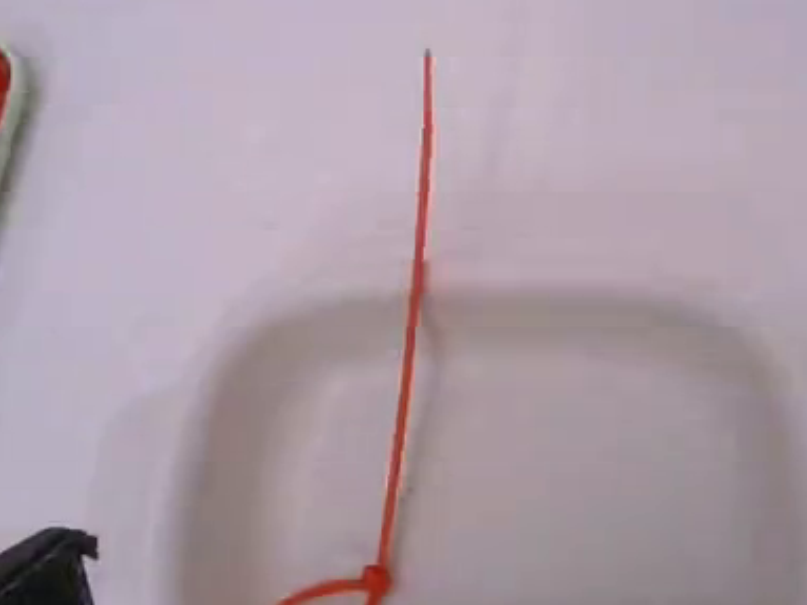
[request] You're trying to reach the white dish seen at (738, 386). Move left or right?
[reply] Right.
[request] How far does the hand need to go straight ahead to be even with the white dish seen at (738, 386)? (Unit: cm)
[reply] About 14.9 centimeters.
